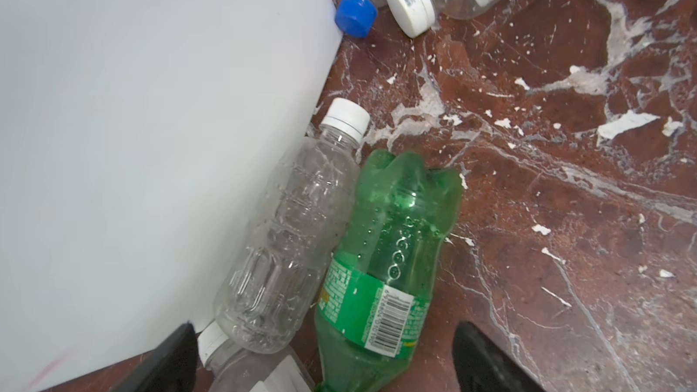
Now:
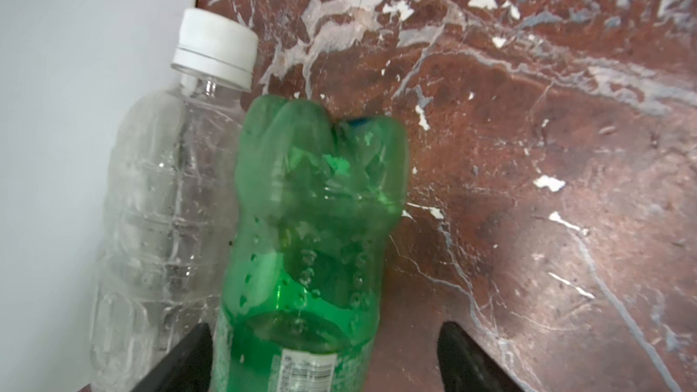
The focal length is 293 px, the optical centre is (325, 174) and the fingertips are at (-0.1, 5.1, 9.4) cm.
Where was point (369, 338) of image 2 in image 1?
[429, 300]
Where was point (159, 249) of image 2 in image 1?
[300, 225]
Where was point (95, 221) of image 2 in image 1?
[248, 206]
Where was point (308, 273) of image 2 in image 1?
[403, 245]
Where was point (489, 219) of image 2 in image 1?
[504, 248]
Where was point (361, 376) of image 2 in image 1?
[420, 328]
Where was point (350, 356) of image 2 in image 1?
[419, 304]
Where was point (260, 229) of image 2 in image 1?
[375, 217]
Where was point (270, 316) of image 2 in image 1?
[377, 266]
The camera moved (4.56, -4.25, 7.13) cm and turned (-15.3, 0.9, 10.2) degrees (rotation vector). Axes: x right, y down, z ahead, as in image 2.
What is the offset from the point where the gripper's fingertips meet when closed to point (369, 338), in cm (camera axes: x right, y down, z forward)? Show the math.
Match in image 1: (429, 300)
Lens distortion: small
With the camera's turn undone = (429, 300) rotated by (15.3, -0.9, -10.2) degrees = (430, 197)
Shift in y = 197 − 338 = -141 px
Pixels from centre = 197 − 174 = 23 px
Depth = (focal length × move down − pixels from centre × move ahead) ÷ shift = (293 × (-4.25) − 23 × 7.13) ÷ (-141) = (-1245.25 − 163.99) ÷ (-141) = -1409.24 ÷ (-141) = 10.0 cm
Right of the camera ≈ 1.5 cm
Down from the camera ≈ 5.2 cm
Offset = (right, down, depth) − fingertips = (1.5, 5.2, 10.0) − (-0.1, 5.1, 9.4) = (1.6, 0.1, 0.6) cm
Is that point where the fingertips would close? yes
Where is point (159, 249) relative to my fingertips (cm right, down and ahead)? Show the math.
Match in image 1: (300, 225)
Lens distortion: small
With the camera's turn undone = (300, 225) rotated by (15.3, -0.9, -10.2) degrees = (298, 151)
Shift in x = 298 − 159 = 139 px
Pixels from centre = 298 − 325 = -27 px
Depth = (focal length × move right − pixels from centre × move ahead) ÷ shift = (293 × 4.56 − (-27) × 7.13) ÷ 139 = (1336.08 − (-192.51)) ÷ 139 = 1528.59 ÷ 139 = 11.0 cm
Right of the camera = (x − centre x) × depth ÷ focal length = (159 − 325) × 11.0 ÷ 293 = -6.2 cm
Down from the camera = (y − centre y) × depth ÷ focal length = (249 − 174) × 11.0 ÷ 293 = 2.8 cm
Offset = (right, down, depth) − fingertips = (-6.2, 2.8, 11.0) − (-0.1, 5.1, 9.4) = (-6.1, -2.3, 1.6) cm
Is that point where the fingertips would close? no
